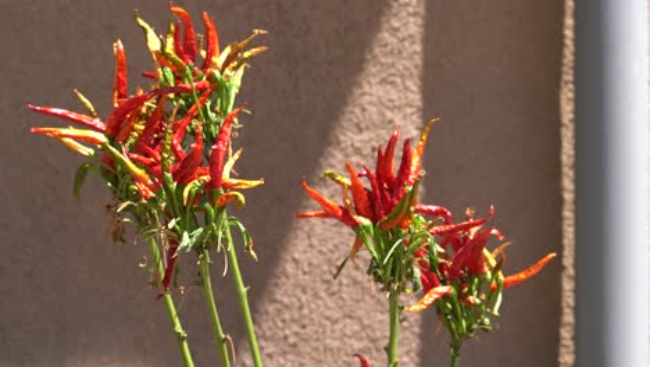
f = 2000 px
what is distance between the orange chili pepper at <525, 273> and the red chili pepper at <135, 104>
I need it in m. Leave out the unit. 0.3
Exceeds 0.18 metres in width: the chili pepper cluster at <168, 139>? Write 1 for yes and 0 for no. 0
